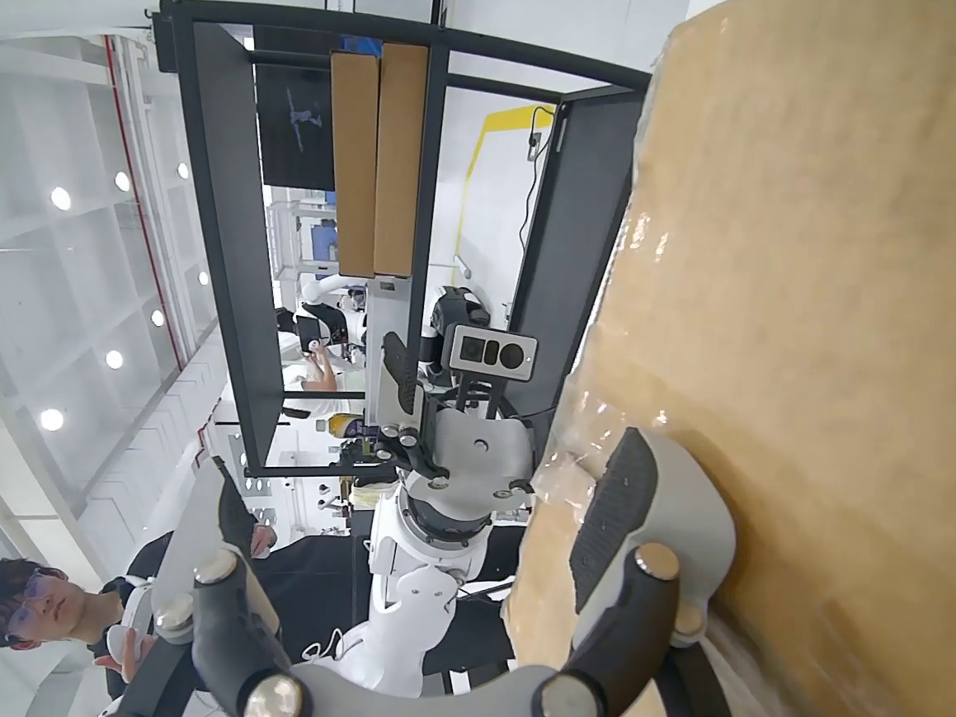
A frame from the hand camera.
Q: how long is the box at pixel (355, 73) actually, not in the image
A rough figure will do. Reply in plain English.
A: It's 30 centimetres long.
Q: Is the width of the box at pixel (355, 73) above 2.8 centimetres?
A: yes
Q: the depth at the box at pixel (355, 73)? A rough figure will do. Reply in plain English.
A: About 51 centimetres from the camera.
